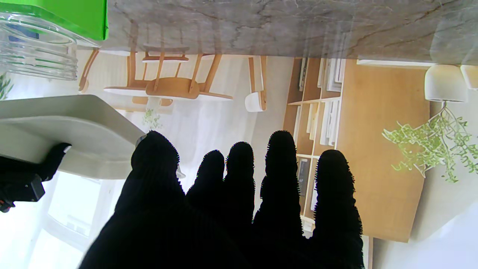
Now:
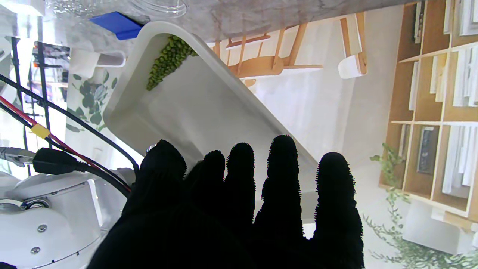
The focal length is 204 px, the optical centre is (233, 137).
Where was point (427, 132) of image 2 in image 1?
[303, 163]
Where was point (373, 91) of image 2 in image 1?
[270, 126]
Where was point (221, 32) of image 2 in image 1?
[136, 45]
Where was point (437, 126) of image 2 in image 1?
[309, 159]
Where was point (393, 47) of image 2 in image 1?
[284, 91]
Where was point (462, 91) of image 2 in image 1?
[325, 133]
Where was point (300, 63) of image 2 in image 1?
[214, 91]
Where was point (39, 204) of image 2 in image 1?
out of view
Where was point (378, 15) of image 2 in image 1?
[276, 61]
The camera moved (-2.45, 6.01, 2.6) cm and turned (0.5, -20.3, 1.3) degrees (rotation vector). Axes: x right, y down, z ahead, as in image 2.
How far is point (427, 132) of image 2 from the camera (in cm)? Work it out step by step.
Same point in image 1: (303, 163)
Lens distortion: small
Without the rotation = (303, 163) rotated by (-0.5, 20.3, -1.3) degrees = (401, 168)
Parallax in y = 168 - 132 = 36 px
Pixels from centre = 168 - 137 = 31 px
Depth = (focal length * move down - pixels from centre * move ahead) / parallax = (204 * 6.01 - 31 * 2.6) / 36 = (1226.04 - 80.6) / 36 = 1145.44 / 36 = 31.8 cm
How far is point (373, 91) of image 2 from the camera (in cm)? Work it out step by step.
Same point in image 1: (270, 126)
Lens distortion: small
Without the rotation = (270, 126) rotated by (-0.5, 20.3, -1.3) degrees = (353, 125)
Parallax in y = 125 - 91 = 34 px
Pixels from centre = 125 - 137 = -12 px
Depth = (focal length * move down - pixels from centre * move ahead) / parallax = (204 * 6.01 - (-12) * 2.6) / 34 = (1226.04 - (-31.2)) / 34 = 1257.24 / 34 = 37.0 cm
